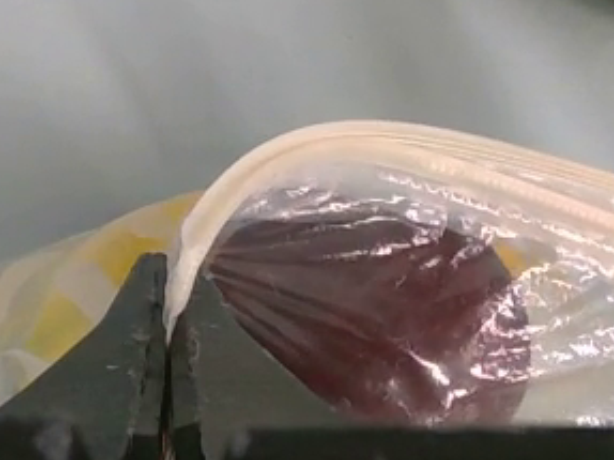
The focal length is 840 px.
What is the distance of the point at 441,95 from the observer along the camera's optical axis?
0.46 meters

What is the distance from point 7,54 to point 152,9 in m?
0.07

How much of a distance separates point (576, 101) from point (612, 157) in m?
0.04

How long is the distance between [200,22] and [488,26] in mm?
185

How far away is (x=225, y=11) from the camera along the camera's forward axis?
37.6cm

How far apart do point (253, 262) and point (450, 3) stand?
13.14 inches

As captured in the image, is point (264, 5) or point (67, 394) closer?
point (67, 394)

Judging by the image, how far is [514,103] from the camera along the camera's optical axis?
488 mm

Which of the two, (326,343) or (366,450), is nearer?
(366,450)

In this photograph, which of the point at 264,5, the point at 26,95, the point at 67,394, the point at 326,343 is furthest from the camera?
the point at 264,5

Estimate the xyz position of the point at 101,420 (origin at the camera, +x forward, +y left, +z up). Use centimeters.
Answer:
(7.8, 1.9, -1.8)

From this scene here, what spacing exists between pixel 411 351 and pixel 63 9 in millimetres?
218

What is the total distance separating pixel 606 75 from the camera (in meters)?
0.54

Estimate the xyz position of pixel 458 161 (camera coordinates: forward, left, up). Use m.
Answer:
(0.180, -0.031, 0.015)

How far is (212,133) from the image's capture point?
1.216 ft

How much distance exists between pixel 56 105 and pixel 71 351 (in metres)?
0.25

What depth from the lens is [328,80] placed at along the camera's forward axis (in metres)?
0.41

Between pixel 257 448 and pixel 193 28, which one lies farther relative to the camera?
pixel 193 28

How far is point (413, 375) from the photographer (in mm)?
192

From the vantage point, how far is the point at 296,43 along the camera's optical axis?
1.310ft

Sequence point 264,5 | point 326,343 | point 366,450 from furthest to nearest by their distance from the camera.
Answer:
point 264,5 > point 326,343 > point 366,450

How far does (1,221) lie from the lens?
0.31m

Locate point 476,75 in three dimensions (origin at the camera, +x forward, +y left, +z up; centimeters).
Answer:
(47.1, -9.1, 8.5)
